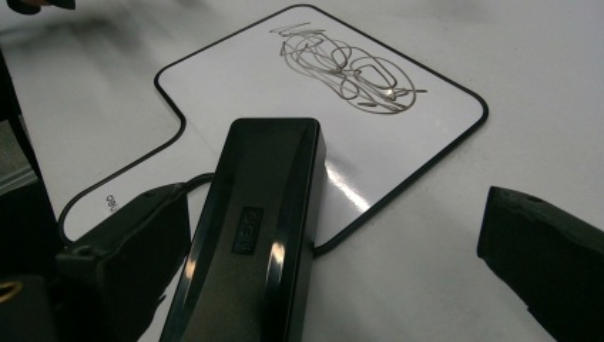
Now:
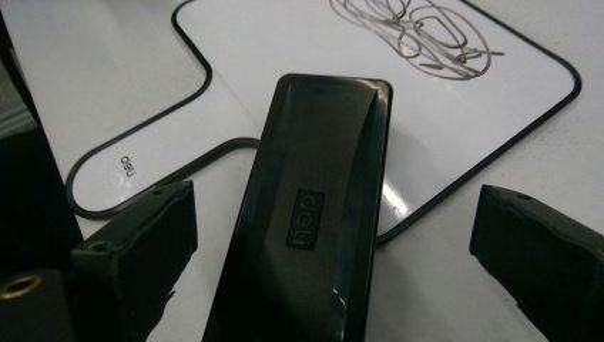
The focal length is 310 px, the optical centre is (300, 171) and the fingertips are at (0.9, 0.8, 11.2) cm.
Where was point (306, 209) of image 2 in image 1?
[248, 222]
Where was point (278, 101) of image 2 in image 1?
[230, 140]
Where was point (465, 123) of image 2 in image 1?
[394, 148]
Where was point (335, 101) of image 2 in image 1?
[274, 137]
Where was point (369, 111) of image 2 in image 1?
[300, 143]
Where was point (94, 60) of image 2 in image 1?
[89, 118]
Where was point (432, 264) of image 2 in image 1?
[366, 267]
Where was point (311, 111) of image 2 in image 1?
[255, 146]
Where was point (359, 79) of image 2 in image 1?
[293, 118]
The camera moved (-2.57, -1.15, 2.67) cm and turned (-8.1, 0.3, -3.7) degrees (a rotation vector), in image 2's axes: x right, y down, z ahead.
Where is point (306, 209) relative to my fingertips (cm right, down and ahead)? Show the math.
Same point in image 1: (248, 222)
Lens distortion: small
With the camera's turn undone = (248, 222) rotated by (8.1, -0.3, 3.7) degrees = (245, 174)
Disparity in x = 245 - 306 = -61 px
Pixels from centre = 245 - 300 = -55 px
Depth = (focal length × move right - pixels from centre × move ahead) / disparity = (310 × (-2.57) - (-55) × 2.67) / (-61) = (-796.7 - (-146.85)) / (-61) = -649.85 / (-61) = 10.7 cm
Right of the camera = (x - centre x) × depth / focal length = (306 - 300) × 10.7 / 310 = 0.2 cm
Down from the camera = (y - centre y) × depth / focal length = (209 - 171) × 10.7 / 310 = 1.3 cm
Offset = (right, down, depth) - fingertips = (0.2, 1.3, 10.7) - (0.9, 0.8, 11.2) = (-0.7, 0.5, -0.5) cm
Between the fingers? yes
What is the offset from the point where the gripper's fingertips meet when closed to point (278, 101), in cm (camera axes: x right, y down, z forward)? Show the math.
Same point in image 1: (230, 140)
Lens distortion: small
With the camera's turn undone = (230, 140) rotated by (8.1, -0.3, 3.7) degrees = (230, 90)
Disparity in x = 230 - 278 = -48 px
Pixels from centre = 230 - 300 = -70 px
Depth = (focal length × move right - pixels from centre × move ahead) / disparity = (310 × (-2.57) - (-70) × 2.67) / (-48) = (-796.7 - (-186.9)) / (-48) = -609.8 / (-48) = 12.7 cm
Right of the camera = (x - centre x) × depth / focal length = (278 - 300) × 12.7 / 310 = -0.9 cm
Down from the camera = (y - centre y) × depth / focal length = (101 - 171) × 12.7 / 310 = -2.9 cm
Offset = (right, down, depth) - fingertips = (-0.9, -2.9, 12.7) - (0.9, 0.8, 11.2) = (-1.8, -3.7, 1.5) cm
Between the fingers? no
